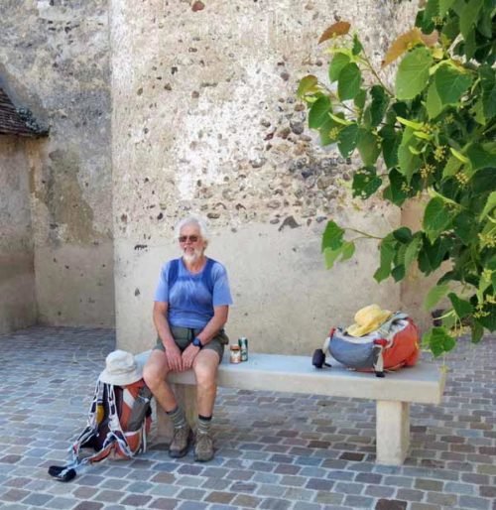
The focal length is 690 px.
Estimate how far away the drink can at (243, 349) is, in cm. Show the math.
Endpoints: (241, 337), (246, 361)
Actual size ≈ 16.6 cm
Size in the image = sqrt((246 - 241)^2 + (361 - 337)^2) = 25 px
Distance = focal length * actual size / size in the image = 690 * 16.6 / 25 = 458.2 cm
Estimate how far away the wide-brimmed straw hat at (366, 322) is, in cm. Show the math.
Endpoints: (348, 335), (385, 308)
Actual size ≈ 28.2 cm
Size in the image = sqrt((385 - 348)^2 + (335 - 308)^2) = 46 px
Distance = focal length * actual size / size in the image = 690 * 28.2 / 46 = 423.0 cm
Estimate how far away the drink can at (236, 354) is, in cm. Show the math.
Endpoints: (235, 344), (235, 363)
Actual size ≈ 13.0 cm
Size in the image = 363 - 344 = 19 px
Distance = focal length * actual size / size in the image = 690 * 13.0 / 19 = 472.1 cm
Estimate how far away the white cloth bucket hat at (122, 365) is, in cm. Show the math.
Endpoints: (98, 378), (141, 377)
Actual size ≈ 27.5 cm
Size in the image = sqrt((141 - 98)^2 + (378 - 377)^2) = 43 px
Distance = focal length * actual size / size in the image = 690 * 27.5 / 43 = 441.3 cm
